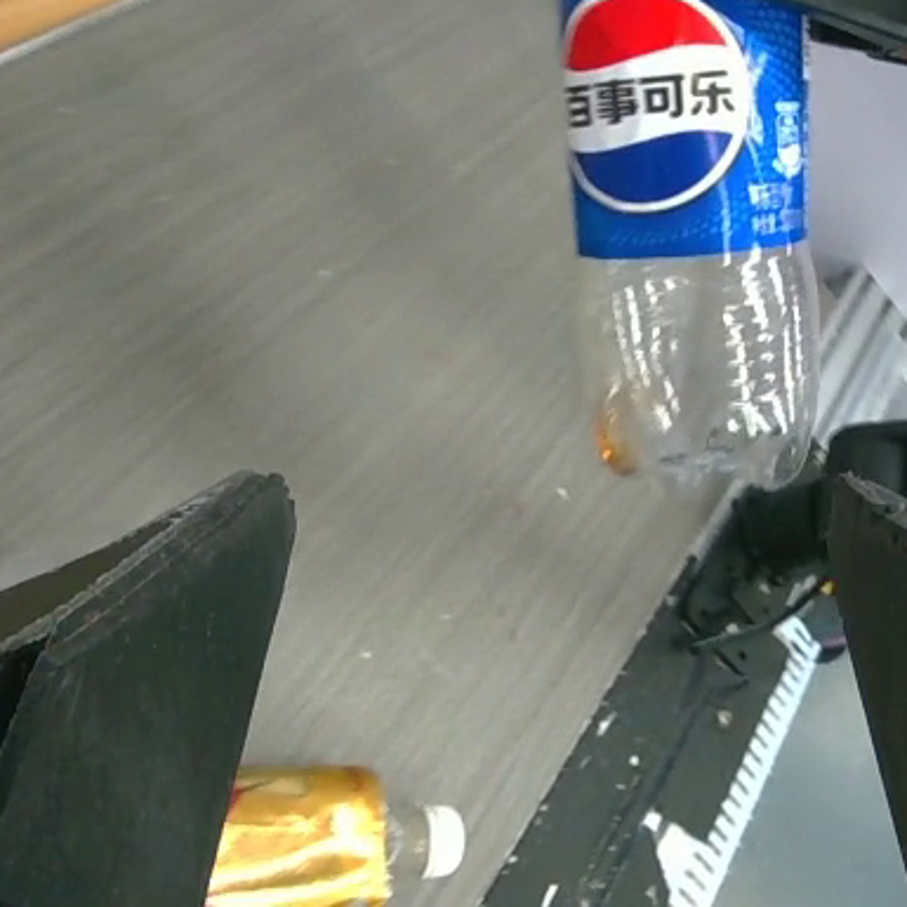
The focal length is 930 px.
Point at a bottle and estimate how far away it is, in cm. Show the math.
Location: (686, 100)
Edge pixels: (570, 148), (806, 142)
Apparent size = √((806 − 570)² + (148 − 142)²) = 236 px
Real size ≈ 5.9 cm
Depth = focal length × real size / apparent size = 930 × 5.9 / 236 = 23.2 cm
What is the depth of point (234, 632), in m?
0.125
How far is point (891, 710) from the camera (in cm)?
11.9
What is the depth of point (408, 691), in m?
0.476
